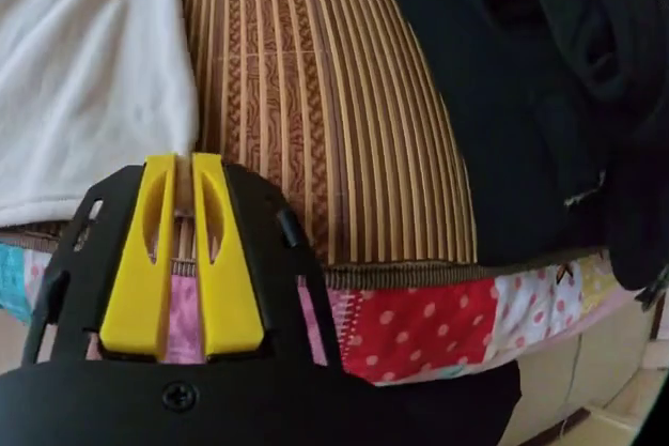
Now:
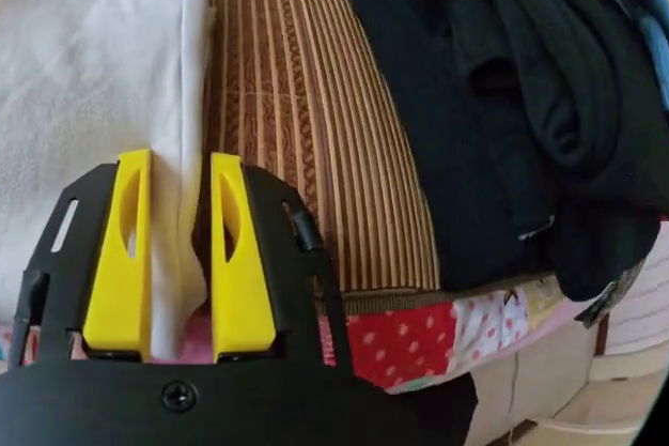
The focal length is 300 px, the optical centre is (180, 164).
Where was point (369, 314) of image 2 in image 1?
[387, 292]
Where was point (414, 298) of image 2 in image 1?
[444, 274]
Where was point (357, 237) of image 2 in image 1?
[375, 203]
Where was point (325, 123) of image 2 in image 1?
[335, 75]
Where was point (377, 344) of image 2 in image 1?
[398, 326]
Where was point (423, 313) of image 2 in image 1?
[456, 292]
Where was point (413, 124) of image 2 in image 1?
[440, 68]
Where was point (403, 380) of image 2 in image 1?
[431, 366]
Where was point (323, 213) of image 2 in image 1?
[333, 178]
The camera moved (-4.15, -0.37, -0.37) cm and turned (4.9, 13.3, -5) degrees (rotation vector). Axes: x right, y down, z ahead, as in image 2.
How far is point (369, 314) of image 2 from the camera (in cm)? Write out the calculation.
Match in image 1: (387, 292)
Lens distortion: too large to triangulate
Estimated depth ~ 14.2 cm
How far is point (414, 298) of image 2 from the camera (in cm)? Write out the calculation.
Match in image 1: (444, 274)
Lens distortion: too large to triangulate
Estimated depth ~ 14.5 cm
